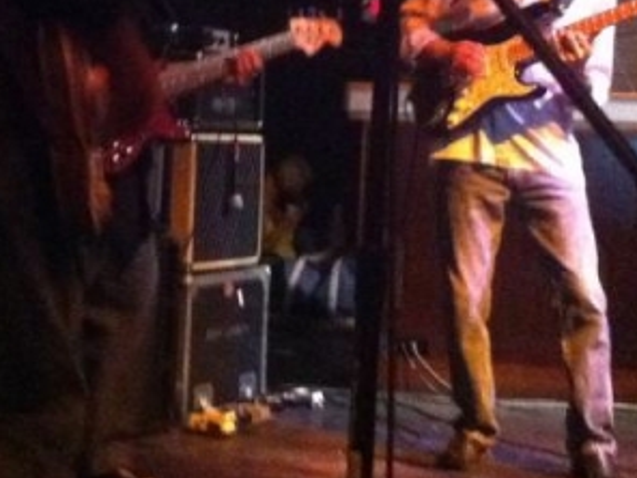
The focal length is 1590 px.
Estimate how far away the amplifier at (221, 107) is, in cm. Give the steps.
Edges: (178, 115), (265, 101)
Physical span ≈ 31.5 cm
Span in pixels = √((265 − 178)² + (115 − 101)²) = 88 px
Depth = focal length × physical span / span in pixels = 1590 × 31.5 / 88 = 569.1 cm
